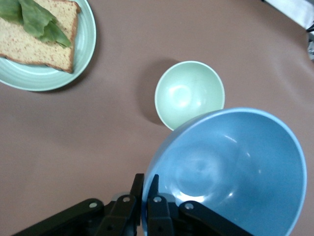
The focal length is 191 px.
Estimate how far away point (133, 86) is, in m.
0.377
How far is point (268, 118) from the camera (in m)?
0.142
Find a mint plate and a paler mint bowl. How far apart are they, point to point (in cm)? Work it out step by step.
Mint plate: at (85, 54), depth ≈ 33.3 cm
Paler mint bowl: at (190, 94), depth ≈ 39.3 cm
Offset across the image ≈ 20.2 cm
Depth offset = 39.3 − 33.3 = 6.0 cm
Straight-line distance = √(offset across the image² + depth offset²) = √(20.2² + 6.0²) = 21.1 cm
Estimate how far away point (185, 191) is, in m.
0.198
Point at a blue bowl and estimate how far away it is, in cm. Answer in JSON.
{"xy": [230, 167], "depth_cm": 19.6}
